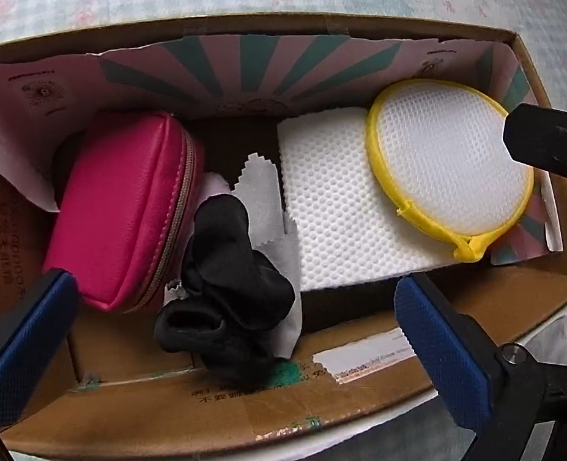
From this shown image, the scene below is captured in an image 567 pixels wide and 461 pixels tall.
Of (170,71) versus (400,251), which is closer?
(170,71)

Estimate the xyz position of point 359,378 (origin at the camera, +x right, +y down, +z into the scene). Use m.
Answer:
(0.034, 0.066, 0.156)

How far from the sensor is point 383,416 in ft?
0.45

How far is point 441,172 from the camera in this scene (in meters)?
0.19

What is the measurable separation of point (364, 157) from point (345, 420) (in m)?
0.14

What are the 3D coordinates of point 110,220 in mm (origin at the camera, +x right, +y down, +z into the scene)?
(-79, -3, 161)

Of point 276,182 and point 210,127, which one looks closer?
point 276,182

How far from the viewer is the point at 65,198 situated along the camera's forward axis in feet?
0.56

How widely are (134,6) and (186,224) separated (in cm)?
18.7

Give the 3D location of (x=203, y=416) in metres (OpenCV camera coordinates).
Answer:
(-0.030, 0.078, 0.141)

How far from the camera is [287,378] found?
0.551ft

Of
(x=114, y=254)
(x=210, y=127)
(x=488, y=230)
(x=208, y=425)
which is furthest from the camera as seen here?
(x=210, y=127)

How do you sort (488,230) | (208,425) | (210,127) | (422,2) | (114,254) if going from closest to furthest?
(208,425)
(114,254)
(488,230)
(210,127)
(422,2)

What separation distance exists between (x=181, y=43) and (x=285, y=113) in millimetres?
99

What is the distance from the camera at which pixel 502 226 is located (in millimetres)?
182

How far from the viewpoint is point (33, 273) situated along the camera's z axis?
16.7 centimetres

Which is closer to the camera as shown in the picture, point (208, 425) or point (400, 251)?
point (208, 425)

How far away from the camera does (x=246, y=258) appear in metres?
0.15

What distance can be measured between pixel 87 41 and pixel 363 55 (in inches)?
5.42

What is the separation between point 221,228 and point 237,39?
0.09 metres

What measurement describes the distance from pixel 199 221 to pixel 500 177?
6.47 inches

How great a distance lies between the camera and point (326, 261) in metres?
0.19

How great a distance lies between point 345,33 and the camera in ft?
0.54
